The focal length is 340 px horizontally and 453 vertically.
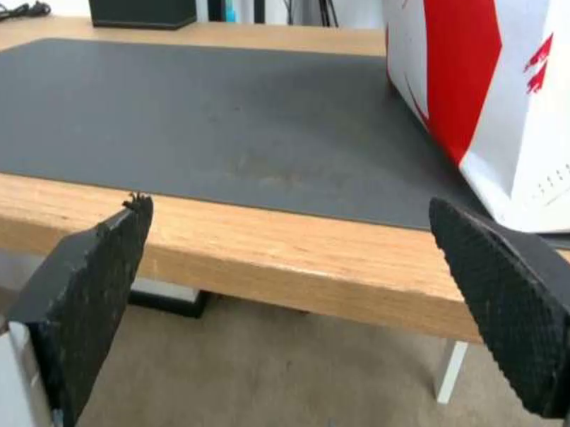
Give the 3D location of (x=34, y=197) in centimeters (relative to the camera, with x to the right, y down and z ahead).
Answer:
(-20.3, -1.0, 26.6)

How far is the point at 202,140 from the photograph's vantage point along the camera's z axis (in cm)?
33.6

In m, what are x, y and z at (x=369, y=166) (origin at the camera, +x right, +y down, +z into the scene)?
(0.074, -0.031, 0.305)

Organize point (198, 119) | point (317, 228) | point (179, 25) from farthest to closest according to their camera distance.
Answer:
point (179, 25) > point (198, 119) > point (317, 228)

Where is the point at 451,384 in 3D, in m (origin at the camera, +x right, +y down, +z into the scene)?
(0.500, 0.385, 1.058)

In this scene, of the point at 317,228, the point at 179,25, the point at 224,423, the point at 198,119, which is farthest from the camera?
the point at 224,423

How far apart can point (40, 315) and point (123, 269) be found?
0.109ft

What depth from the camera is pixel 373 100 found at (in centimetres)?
42.3

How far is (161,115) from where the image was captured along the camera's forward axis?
378 millimetres

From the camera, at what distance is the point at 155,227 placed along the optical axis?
24.2 centimetres

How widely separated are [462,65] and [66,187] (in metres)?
0.309

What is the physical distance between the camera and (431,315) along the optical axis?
218 millimetres

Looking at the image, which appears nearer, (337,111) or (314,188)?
(314,188)

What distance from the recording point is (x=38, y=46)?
0.588m

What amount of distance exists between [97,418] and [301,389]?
593 millimetres

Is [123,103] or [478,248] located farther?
[123,103]

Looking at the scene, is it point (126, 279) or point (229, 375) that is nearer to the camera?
point (126, 279)

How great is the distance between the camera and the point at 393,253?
23.3 cm

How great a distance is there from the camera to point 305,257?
8.96 inches

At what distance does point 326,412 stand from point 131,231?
1007mm

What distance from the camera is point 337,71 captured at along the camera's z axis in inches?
20.11

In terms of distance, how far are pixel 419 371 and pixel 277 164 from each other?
100.6cm

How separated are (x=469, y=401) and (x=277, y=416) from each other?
1.897 feet
